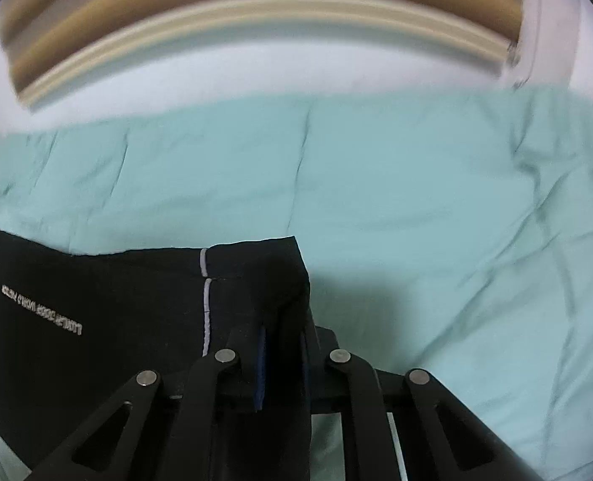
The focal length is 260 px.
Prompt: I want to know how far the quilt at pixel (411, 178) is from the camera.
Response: 0.340 m

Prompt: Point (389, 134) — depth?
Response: 0.379 m

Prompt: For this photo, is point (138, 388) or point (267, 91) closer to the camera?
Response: point (138, 388)

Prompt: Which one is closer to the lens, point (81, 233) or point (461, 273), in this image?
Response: point (461, 273)

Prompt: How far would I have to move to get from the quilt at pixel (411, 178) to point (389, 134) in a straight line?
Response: 0.092 m

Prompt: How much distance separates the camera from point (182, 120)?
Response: 0.447 m

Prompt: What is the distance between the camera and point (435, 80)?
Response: 0.453 m

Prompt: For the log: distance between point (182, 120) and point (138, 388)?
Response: 0.518 m

